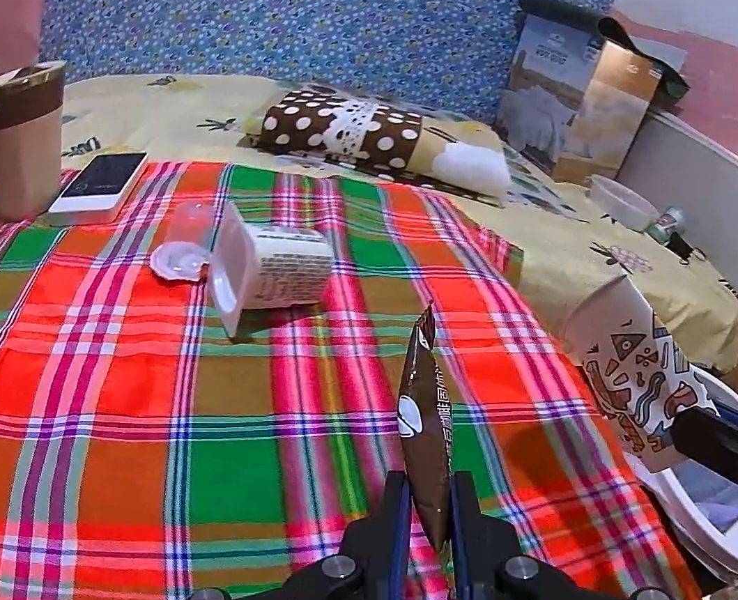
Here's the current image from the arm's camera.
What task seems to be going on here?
tidying up litter
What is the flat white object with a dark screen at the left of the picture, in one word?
phone
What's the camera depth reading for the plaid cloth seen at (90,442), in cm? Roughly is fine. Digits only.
16
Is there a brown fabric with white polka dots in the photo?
Yes, there is a brown fabric with white polka dots near the back.
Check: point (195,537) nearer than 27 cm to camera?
Yep.
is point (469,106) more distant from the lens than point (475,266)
Yep.
